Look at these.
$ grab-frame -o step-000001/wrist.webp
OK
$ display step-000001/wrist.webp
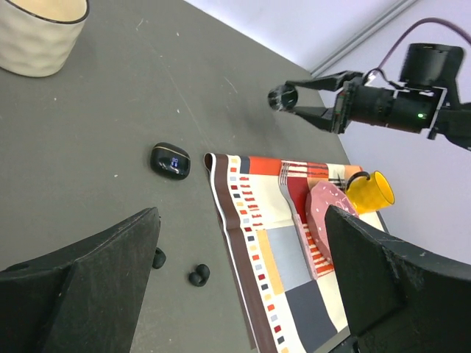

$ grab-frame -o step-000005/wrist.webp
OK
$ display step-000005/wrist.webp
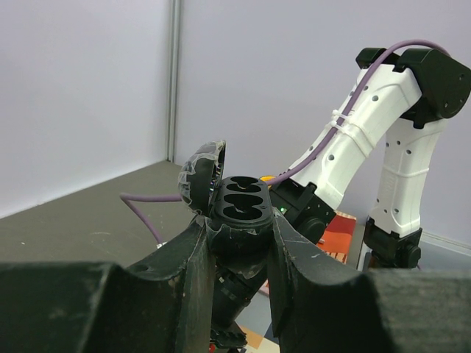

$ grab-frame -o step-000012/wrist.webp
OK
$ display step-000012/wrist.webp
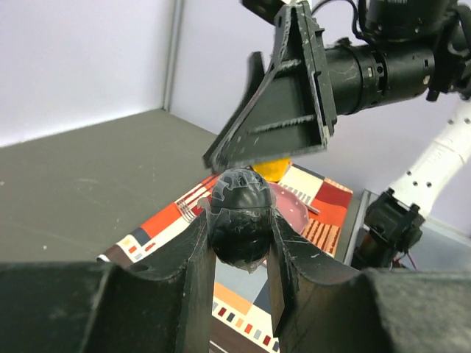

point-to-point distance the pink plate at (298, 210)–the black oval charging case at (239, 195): 54.4 cm
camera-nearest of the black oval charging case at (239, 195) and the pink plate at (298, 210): the black oval charging case
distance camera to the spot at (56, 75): 66.0 cm
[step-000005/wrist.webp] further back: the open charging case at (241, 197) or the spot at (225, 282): the spot at (225, 282)
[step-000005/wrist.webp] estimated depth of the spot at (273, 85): 85.6 cm
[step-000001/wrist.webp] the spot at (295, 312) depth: 42.5 cm
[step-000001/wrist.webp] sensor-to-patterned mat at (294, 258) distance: 47.8 cm
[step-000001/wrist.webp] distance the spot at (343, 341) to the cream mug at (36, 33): 57.8 cm
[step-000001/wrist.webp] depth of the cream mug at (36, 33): 25.9 cm
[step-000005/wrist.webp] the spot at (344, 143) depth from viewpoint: 33.4 cm
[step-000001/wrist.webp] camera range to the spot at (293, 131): 68.3 cm
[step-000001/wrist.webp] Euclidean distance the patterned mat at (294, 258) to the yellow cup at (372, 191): 30.4 cm
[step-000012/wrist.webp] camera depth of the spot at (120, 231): 48.1 cm
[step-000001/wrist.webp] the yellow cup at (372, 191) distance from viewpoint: 66.5 cm
